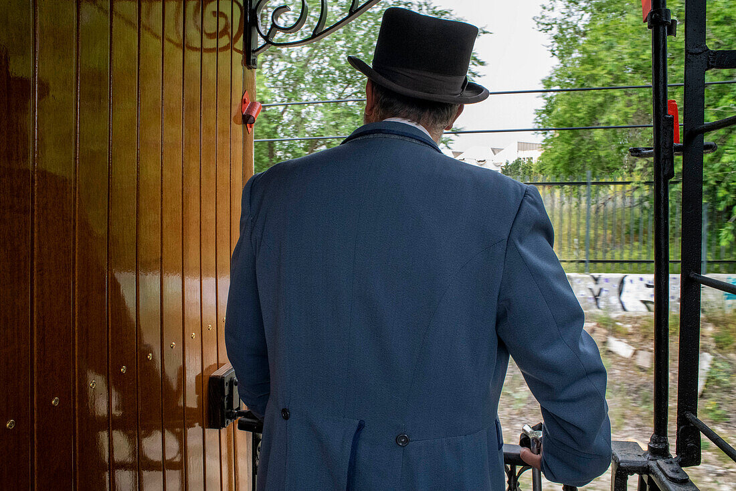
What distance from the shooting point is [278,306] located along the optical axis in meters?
1.10

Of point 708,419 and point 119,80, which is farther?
point 708,419

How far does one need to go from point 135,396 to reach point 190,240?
0.43m

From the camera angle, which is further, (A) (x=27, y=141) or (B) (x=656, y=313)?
(B) (x=656, y=313)

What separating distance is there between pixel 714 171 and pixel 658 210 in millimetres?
4918

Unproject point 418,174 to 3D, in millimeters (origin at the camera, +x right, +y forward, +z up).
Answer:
(87, 1027, 123)

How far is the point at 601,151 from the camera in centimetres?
656

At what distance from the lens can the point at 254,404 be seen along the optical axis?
135cm

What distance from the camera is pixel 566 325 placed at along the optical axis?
1000 millimetres

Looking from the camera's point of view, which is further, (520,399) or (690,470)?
(520,399)

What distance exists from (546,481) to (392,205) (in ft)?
11.6

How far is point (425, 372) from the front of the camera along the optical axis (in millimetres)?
984

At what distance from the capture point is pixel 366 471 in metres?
1.00

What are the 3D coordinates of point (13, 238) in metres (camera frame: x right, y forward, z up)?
(-0.54, 0.91, 0.01)

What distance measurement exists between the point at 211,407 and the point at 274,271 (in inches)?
28.5

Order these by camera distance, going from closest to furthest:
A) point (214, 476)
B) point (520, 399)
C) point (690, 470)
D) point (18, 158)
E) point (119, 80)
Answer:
point (18, 158) → point (119, 80) → point (214, 476) → point (690, 470) → point (520, 399)

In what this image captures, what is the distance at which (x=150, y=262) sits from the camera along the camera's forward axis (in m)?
1.33

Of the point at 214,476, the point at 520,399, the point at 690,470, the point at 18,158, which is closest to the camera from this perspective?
the point at 18,158

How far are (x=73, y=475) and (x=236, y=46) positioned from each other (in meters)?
1.30

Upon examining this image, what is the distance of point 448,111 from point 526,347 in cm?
46

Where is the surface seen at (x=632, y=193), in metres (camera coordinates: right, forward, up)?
(2.59, 5.80, 0.51)

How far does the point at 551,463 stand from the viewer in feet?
3.70

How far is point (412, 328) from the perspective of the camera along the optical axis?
99 cm
